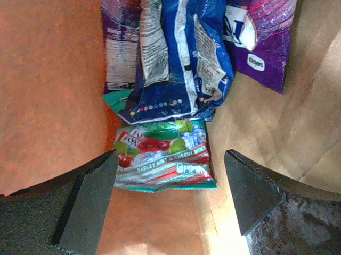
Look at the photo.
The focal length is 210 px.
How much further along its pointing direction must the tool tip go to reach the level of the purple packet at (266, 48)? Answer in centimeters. 5.3 cm.
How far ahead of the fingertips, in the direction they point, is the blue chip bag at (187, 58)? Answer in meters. 0.136 m.
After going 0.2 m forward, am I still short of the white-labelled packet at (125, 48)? No.
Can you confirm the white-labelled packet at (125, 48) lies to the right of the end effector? No.
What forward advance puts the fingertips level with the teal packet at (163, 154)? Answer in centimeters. 6.4 cm.
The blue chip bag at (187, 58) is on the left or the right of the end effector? Right.
